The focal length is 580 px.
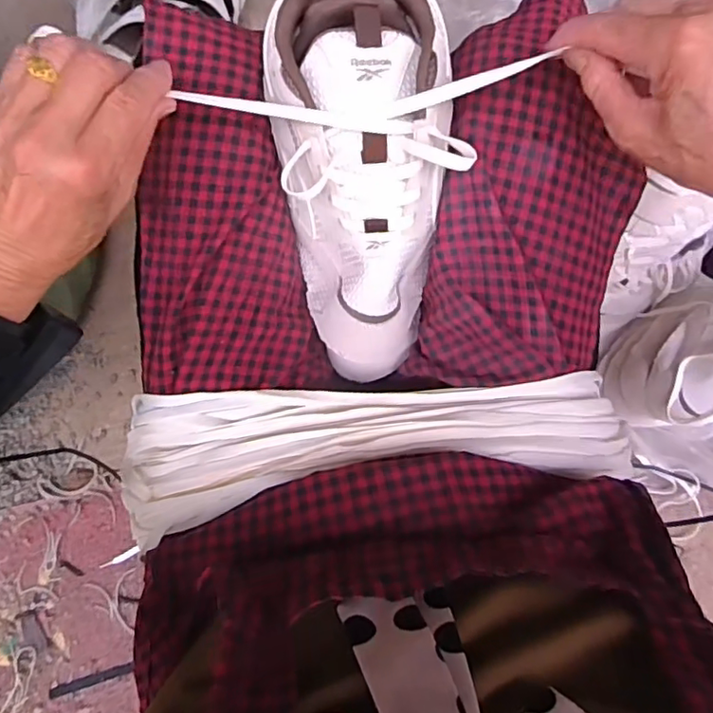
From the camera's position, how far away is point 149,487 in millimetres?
386

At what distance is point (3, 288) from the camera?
0.29 meters

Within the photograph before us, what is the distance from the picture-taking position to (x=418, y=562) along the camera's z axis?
10.94 inches

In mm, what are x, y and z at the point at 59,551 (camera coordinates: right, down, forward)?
(-394, 258, 764)

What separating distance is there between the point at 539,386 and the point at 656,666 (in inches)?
7.31

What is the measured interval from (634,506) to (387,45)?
0.30m

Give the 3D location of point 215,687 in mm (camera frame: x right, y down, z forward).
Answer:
(-55, 128, 224)

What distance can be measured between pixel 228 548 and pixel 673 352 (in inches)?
22.46

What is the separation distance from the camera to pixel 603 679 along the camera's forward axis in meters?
0.23

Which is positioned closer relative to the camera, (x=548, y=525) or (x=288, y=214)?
(x=548, y=525)

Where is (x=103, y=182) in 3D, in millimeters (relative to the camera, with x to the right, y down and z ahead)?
(-122, -84, 278)

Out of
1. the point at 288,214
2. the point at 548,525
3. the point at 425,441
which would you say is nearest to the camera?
the point at 548,525

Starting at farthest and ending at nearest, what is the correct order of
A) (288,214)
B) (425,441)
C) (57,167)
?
(288,214) → (425,441) → (57,167)

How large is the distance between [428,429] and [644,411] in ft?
1.43

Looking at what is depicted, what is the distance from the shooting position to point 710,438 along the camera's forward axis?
0.76 m

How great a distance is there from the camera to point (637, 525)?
308 mm

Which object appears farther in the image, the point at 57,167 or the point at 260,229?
the point at 260,229

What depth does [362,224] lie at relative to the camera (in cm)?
37.2

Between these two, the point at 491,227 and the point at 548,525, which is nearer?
the point at 548,525

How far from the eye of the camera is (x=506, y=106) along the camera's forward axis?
36.6cm

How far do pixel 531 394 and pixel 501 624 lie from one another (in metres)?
0.17

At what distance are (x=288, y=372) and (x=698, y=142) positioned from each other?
27.2 centimetres

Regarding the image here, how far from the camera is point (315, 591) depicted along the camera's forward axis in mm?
265
